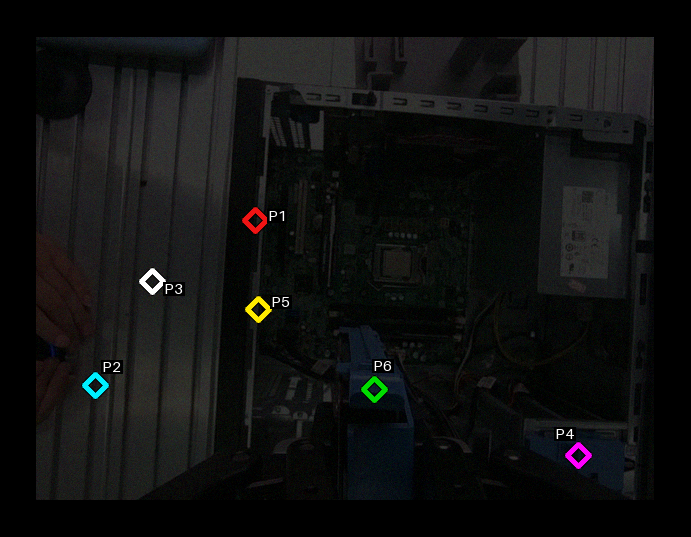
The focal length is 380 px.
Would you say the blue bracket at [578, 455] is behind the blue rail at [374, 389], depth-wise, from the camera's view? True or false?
true

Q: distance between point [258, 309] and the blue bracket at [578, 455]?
about 28.7 cm

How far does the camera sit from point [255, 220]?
about 29.9 cm

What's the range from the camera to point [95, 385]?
about 45.7 cm

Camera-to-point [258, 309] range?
about 31.2 cm

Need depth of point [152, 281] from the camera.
about 46.4 cm

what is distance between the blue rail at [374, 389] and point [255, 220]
about 20.4 cm

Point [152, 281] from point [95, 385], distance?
about 14.3 cm

